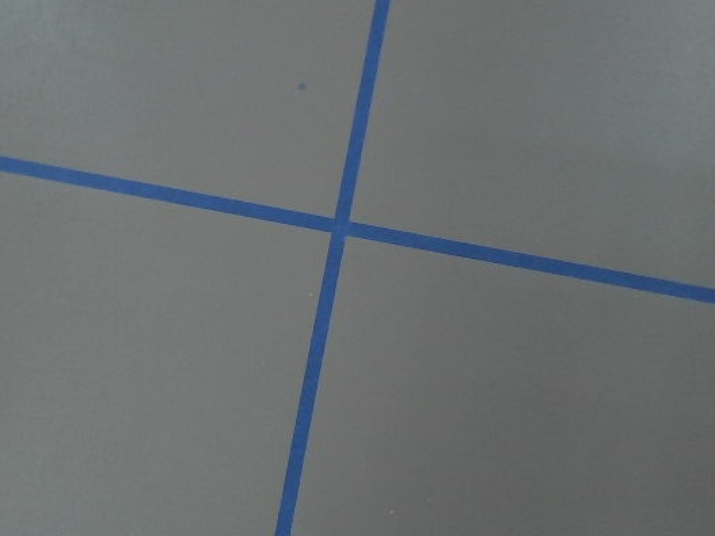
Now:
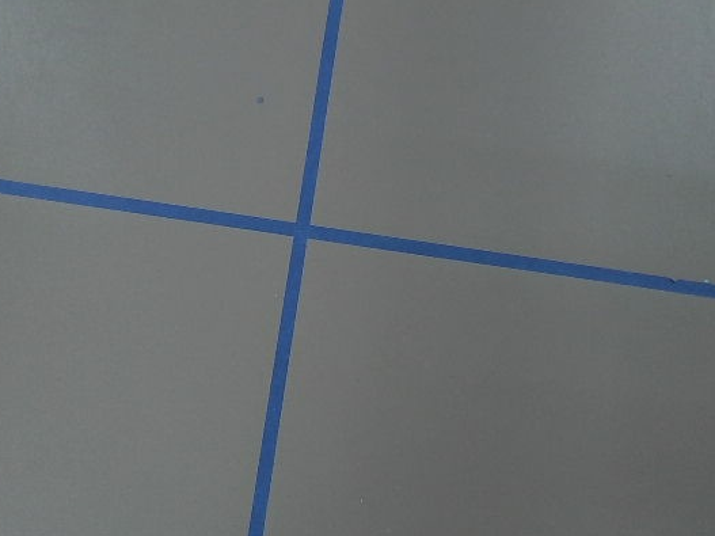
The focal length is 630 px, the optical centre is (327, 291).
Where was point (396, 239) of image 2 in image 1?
[440, 240]
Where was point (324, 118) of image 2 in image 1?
[369, 109]
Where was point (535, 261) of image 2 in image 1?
[585, 268]
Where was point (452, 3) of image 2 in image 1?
out of view
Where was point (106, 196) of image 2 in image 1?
[137, 182]
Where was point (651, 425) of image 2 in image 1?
[699, 446]
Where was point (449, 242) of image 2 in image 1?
[495, 245]
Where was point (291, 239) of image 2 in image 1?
[328, 235]
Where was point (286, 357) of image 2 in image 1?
[320, 359]
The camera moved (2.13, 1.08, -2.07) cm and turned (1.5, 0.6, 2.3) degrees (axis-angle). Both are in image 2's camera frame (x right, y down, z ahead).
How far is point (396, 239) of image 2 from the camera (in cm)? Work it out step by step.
Same point in image 1: (440, 240)
Lens distortion: small
Corrected for the turn = (440, 240) rotated by (-1.5, -0.6, -2.3) degrees = (431, 252)
Shift in x = 431 − 396 = 35 px
Pixels from centre = 431 − 327 = 104 px
Depth = (focal length × move right − pixels from centre × move ahead) ÷ shift = (630 × 2.13 − 104 × (-2.07)) ÷ 35 = (1341.9 − (-215.28)) ÷ 35 = 1557.18 ÷ 35 = 44.5 cm
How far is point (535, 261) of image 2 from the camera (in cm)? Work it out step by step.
Same point in image 1: (585, 268)
Lens distortion: small
Corrected for the turn = (585, 268) rotated by (-1.5, -0.6, -2.3) degrees = (576, 274)
Shift in x = 576 − 535 = 41 px
Pixels from centre = 576 − 327 = 249 px
Depth = (focal length × move right − pixels from centre × move ahead) ÷ shift = (630 × 2.13 − 249 × (-2.07)) ÷ 41 = (1341.9 − (-515.43)) ÷ 41 = 1857.33 ÷ 41 = 45.3 cm
